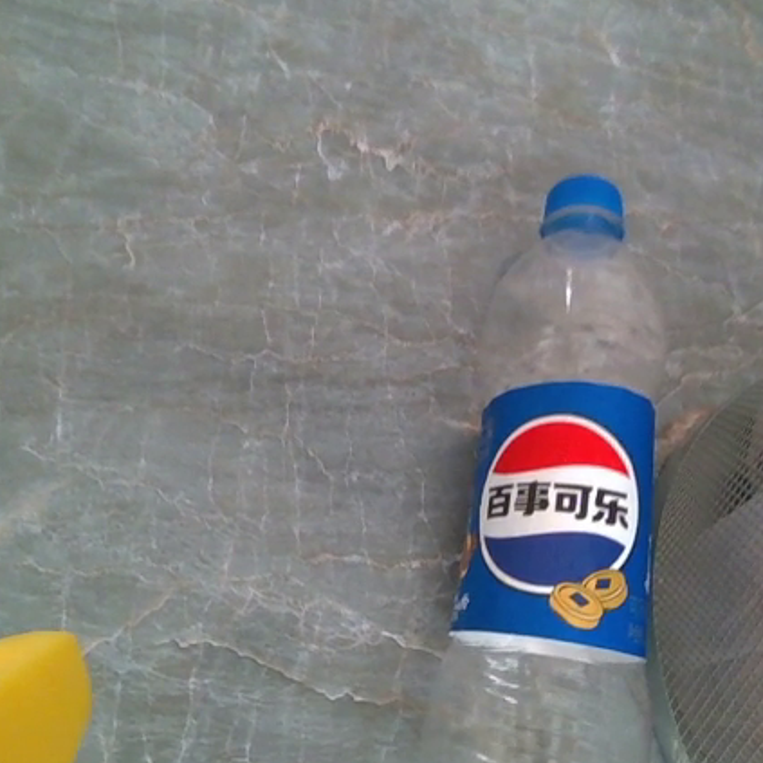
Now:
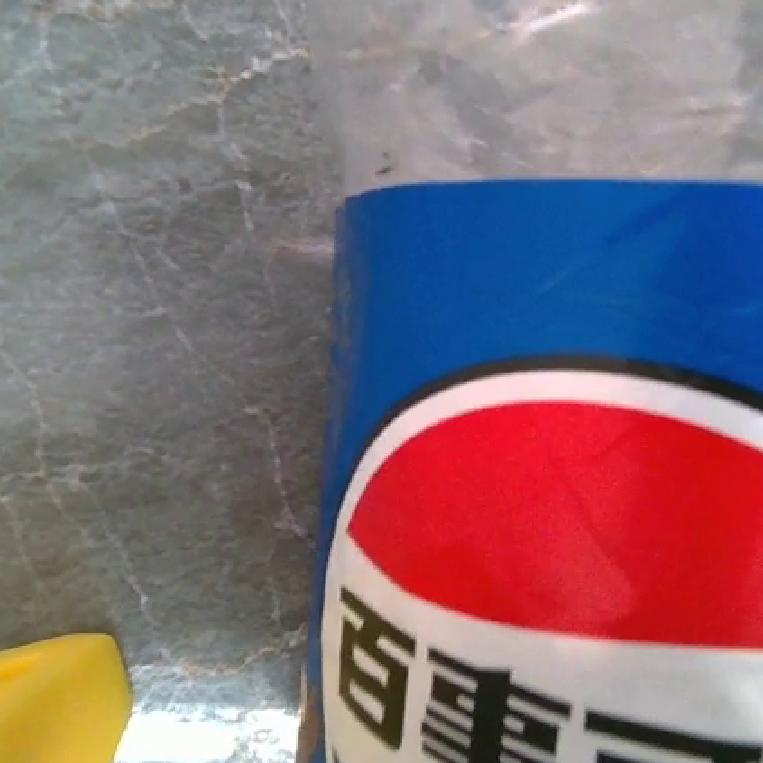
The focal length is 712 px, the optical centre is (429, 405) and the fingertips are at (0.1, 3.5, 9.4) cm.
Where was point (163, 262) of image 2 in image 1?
[401, 415]
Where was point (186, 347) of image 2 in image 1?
[402, 443]
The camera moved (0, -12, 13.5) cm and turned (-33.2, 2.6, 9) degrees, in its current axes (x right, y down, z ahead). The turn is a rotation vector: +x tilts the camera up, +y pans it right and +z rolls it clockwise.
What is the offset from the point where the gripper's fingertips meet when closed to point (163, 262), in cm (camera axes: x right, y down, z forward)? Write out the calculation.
In image 1: (401, 415)
Lens distortion: small
With the camera's turn undone = (401, 415) rotated by (33.2, -2.6, -9) degrees = (325, -37)
Shift in y = -37 − 262 = -299 px
Pixels from centre = -37 − 405 = -442 px
Depth = (focal length × move down − pixels from centre × move ahead) ÷ shift = (712 × (-12) − (-442) × 13.5) ÷ (-299) = (-8544 − (-5967)) ÷ (-299) = -2577 ÷ (-299) = 8.6 cm
Right of the camera = (x − centre x) × depth ÷ focal length = (163 − 429) × 8.6 ÷ 712 = -3.2 cm
Down from the camera = (y − centre y) × depth ÷ focal length = (262 − 405) × 8.6 ÷ 712 = -1.7 cm
Offset = (right, down, depth) − fingertips = (-3.2, -1.7, 8.6) − (0.1, 3.5, 9.4) = (-3.3, -5.2, -0.8) cm
If I closed now, would that point be between the fingertips? no
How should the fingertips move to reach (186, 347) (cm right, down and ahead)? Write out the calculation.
In image 1: (402, 443)
Lens distortion: small
With the camera's turn undone = (402, 443) rotated by (33.2, -2.6, -9) degrees = (333, 1)
Shift in y = 1 − 347 = -346 px
Pixels from centre = 1 − 405 = -404 px
Depth = (focal length × move down − pixels from centre × move ahead) ÷ shift = (712 × (-12) − (-404) × 13.5) ÷ (-346) = (-8544 − (-5454)) ÷ (-346) = -3090 ÷ (-346) = 8.9 cm
Right of the camera = (x − centre x) × depth ÷ focal length = (186 − 429) × 8.9 ÷ 712 = -3.0 cm
Down from the camera = (y − centre y) × depth ÷ focal length = (347 − 405) × 8.9 ÷ 712 = -0.7 cm
Offset = (right, down, depth) − fingertips = (-3.0, -0.7, 8.9) − (0.1, 3.5, 9.4) = (-3.1, -4.2, -0.5) cm
If I closed now, would that point be between the fingertips? no
